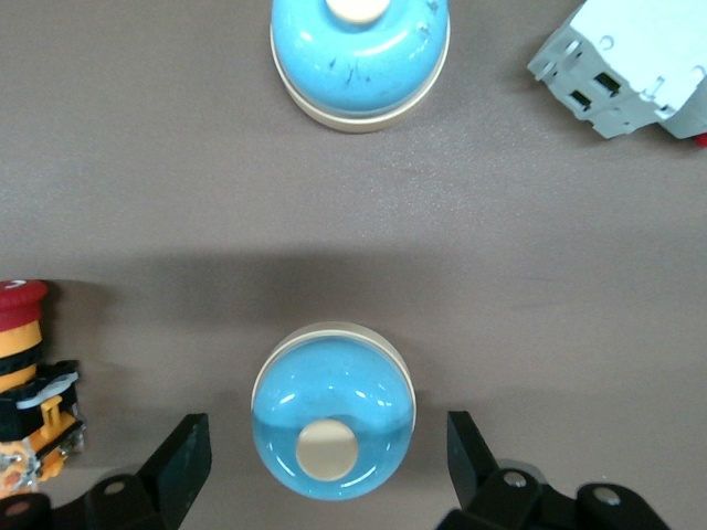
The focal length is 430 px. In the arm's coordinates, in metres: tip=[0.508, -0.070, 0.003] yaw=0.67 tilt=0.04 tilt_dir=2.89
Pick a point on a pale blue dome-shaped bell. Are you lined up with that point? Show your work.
Pale blue dome-shaped bell: at (333, 407)
Spot straight below the gripper: (327, 422)
Gap right in the image: about 0.004 m
Gap up in the image: about 0.016 m
Image right, in the arm's axes = (cos(yaw), sin(yaw)) = (cos(0.67), sin(0.67)) = (0.784, 0.621)
Image up, in the arm's axes = (-sin(yaw), cos(yaw)) = (-0.621, 0.784)
Move = gap right * image right + gap up * image up = 0.004 * (0.784, 0.621) + 0.016 * (-0.621, 0.784) = (-0.007, 0.015) m
New position = tip + move = (0.508, -0.070) + (-0.007, 0.015) = (0.501, -0.055) m
Distance to move = sqrt((-0.007)^2 + 0.015^2) = 0.017 m
Lined up (within 0.02 m)? 0.017 < 0.02, so yes
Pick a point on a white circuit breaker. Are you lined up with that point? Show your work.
White circuit breaker: at (624, 63)
Spot straight below the gripper: (327, 422)
Gap right in the image: about 0.094 m
Gap up in the image: about 0.123 m
Image right, in the arm's axes = (cos(yaw), sin(yaw)) = (cos(0.67), sin(0.67)) = (0.784, 0.621)
Image up, in the arm's axes = (-sin(yaw), cos(yaw)) = (-0.621, 0.784)
Move = gap right * image right + gap up * image up = 0.094 * (0.784, 0.621) + 0.123 * (-0.621, 0.784) = (-0.003, 0.155) m
New position = tip + move = (0.508, -0.070) + (-0.003, 0.155) = (0.505, 0.085) m
Distance to move = sqrt((-0.003)^2 + 0.155^2) = 0.155 m
Lined up (within 0.02 m)? 0.155 >= 0.02, so no
